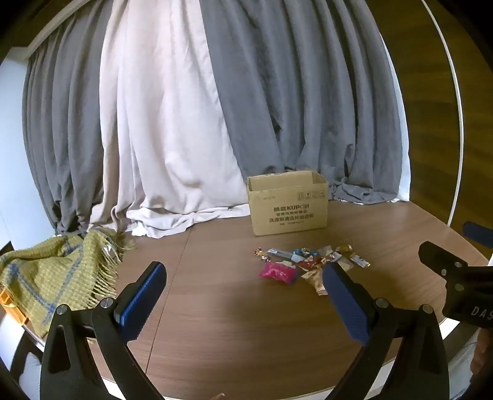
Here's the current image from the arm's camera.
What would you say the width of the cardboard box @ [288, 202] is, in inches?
8.9 inches
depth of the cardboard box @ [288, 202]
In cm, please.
51.6 centimeters
